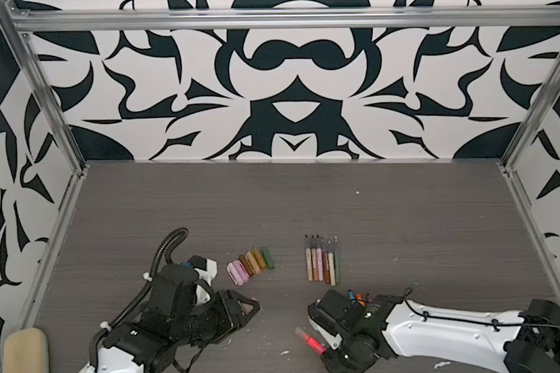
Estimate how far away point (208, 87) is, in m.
1.101
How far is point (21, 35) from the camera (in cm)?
96.4
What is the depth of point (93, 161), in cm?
127.3
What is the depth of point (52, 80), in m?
1.076
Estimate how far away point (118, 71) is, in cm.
106.4
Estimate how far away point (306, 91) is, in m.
1.109
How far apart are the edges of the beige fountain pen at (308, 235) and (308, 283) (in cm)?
11.7
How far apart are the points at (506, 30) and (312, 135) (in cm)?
49.8
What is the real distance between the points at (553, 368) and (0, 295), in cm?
95.3
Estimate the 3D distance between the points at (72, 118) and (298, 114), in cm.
57.6
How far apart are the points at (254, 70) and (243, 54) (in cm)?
4.7
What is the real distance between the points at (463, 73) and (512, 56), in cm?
10.9
